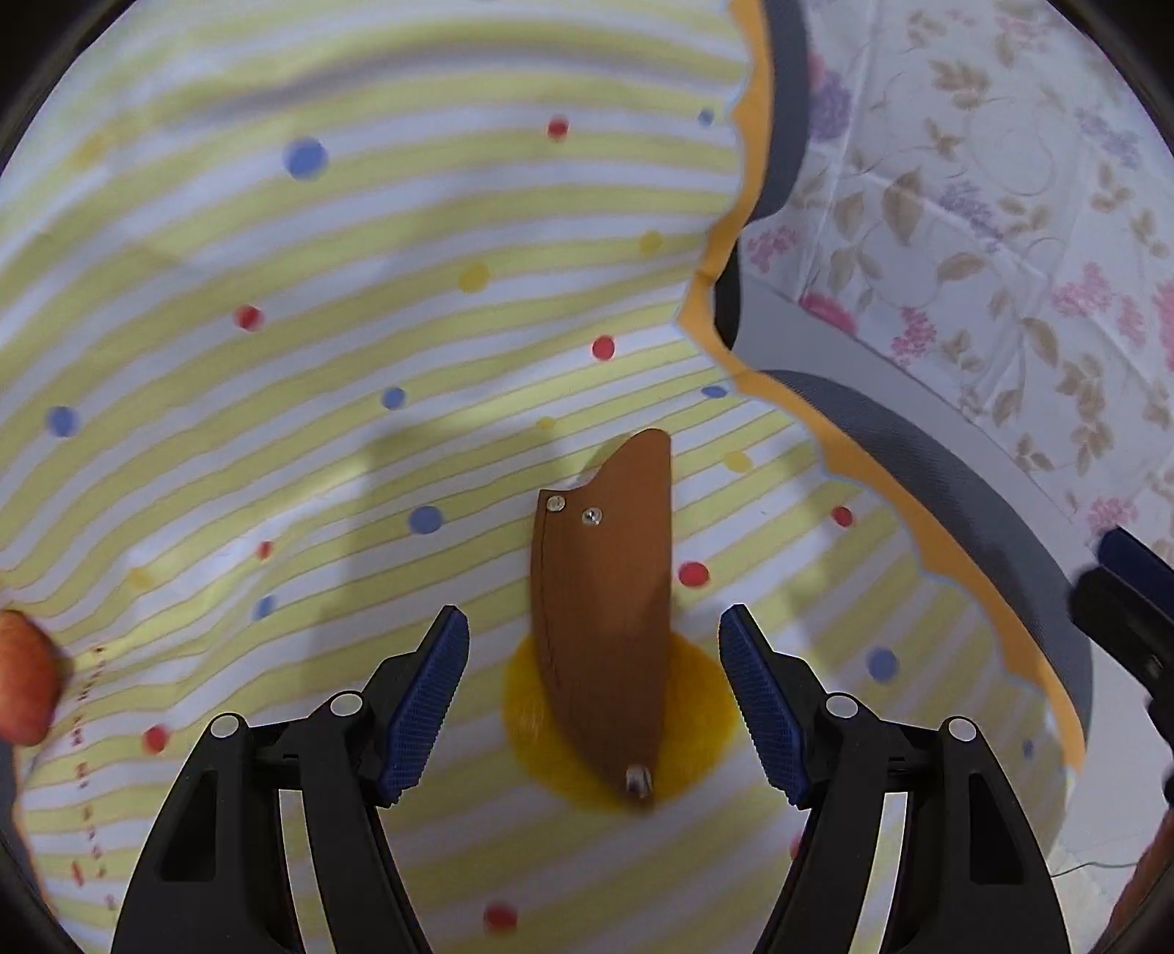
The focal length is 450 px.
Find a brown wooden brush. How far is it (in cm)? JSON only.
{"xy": [606, 610], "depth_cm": 15.3}
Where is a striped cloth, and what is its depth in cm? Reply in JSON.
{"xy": [294, 353], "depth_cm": 14.1}
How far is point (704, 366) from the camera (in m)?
0.266
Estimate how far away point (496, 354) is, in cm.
20.9
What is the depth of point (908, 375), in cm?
38.6
